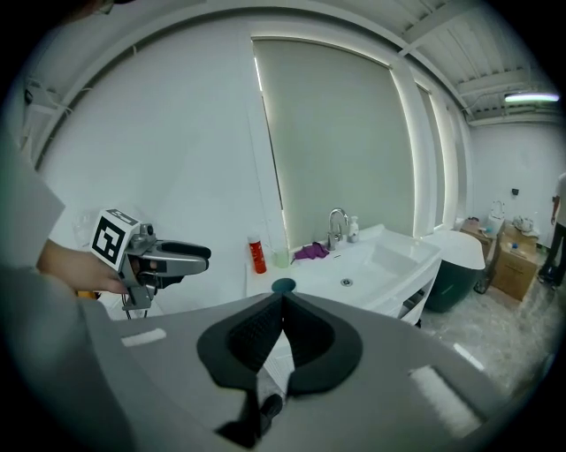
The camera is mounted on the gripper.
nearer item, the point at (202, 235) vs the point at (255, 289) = the point at (255, 289)
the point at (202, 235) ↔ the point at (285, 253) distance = 46 cm
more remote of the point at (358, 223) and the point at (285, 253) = the point at (358, 223)
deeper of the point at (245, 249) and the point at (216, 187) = the point at (245, 249)
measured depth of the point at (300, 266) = 69 cm
